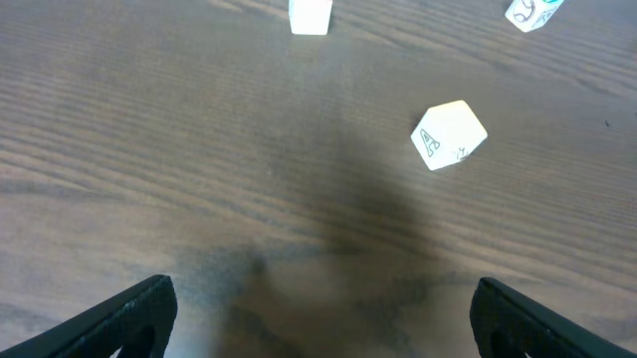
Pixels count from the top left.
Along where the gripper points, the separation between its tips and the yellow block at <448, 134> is 0.12 meters.
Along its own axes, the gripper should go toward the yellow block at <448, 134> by 0.08 meters to the right and 0.01 meters up.
